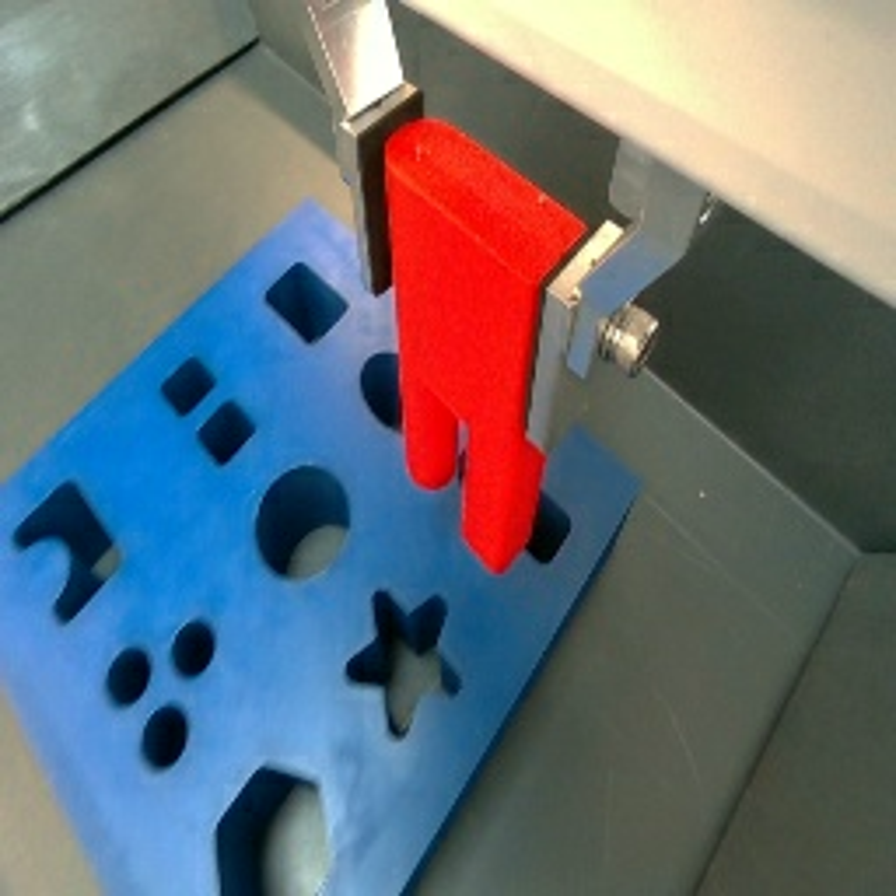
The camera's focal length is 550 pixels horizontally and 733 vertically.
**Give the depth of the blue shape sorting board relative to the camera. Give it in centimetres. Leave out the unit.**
23.6

